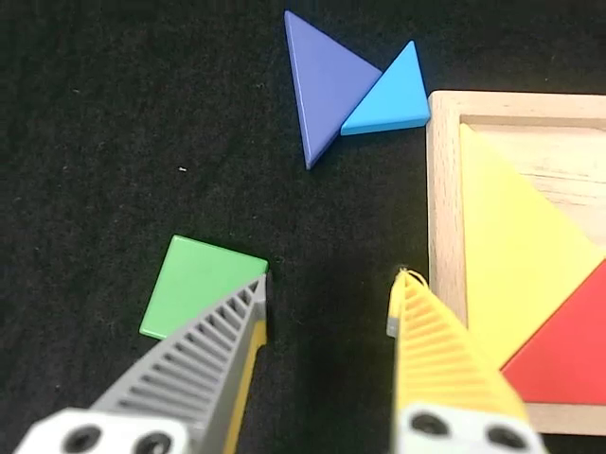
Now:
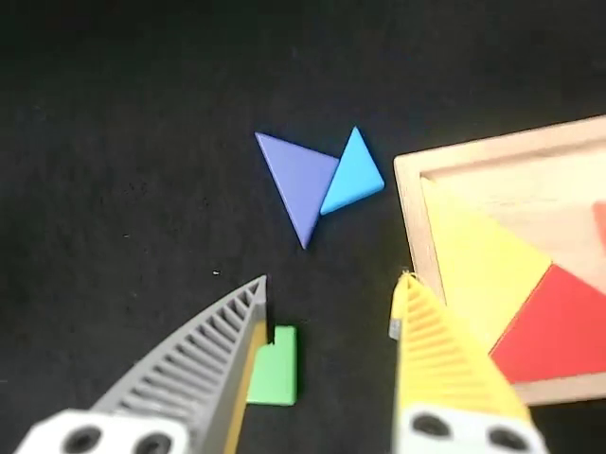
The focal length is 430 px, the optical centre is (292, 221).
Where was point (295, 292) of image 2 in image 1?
[281, 220]
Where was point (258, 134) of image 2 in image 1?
[288, 14]
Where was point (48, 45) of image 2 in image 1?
out of view
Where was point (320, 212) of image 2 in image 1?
[340, 131]
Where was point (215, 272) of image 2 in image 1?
[181, 168]
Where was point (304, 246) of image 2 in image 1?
[308, 166]
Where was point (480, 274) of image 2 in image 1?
[517, 255]
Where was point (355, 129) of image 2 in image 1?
[411, 42]
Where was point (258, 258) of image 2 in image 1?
[245, 167]
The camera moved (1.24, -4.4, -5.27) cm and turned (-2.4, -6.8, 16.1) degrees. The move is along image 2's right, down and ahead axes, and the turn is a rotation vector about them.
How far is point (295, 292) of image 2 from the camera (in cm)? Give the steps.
Same point in image 1: (281, 220)
Lens distortion: small
With the camera's turn undone = (281, 220) rotated by (2.4, 6.8, -16.1) degrees = (329, 198)
Disparity in y = 198 - 292 = -94 px
Pixels from centre = 198 - 221 = -23 px
Depth = (focal length * move down - pixels from centre * move ahead) / disparity = (430 * (-4.4) - (-23) * (-5.27)) / (-94) = (-1892 - 121.21) / (-94) = -2013.21 / (-94) = 21.4 cm
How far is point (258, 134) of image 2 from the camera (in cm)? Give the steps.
Same point in image 1: (288, 14)
Lens distortion: small
With the camera's turn undone = (288, 14) rotated by (2.4, 6.8, -16.1) degrees = (278, -6)
Disparity in y = -6 - 134 = -140 px
Pixels from centre = -6 - 221 = -227 px
Depth = (focal length * move down - pixels from centre * move ahead) / disparity = (430 * (-4.4) - (-227) * (-5.27)) / (-140) = (-1892 - 1196.29) / (-140) = -3088.29 / (-140) = 22.1 cm
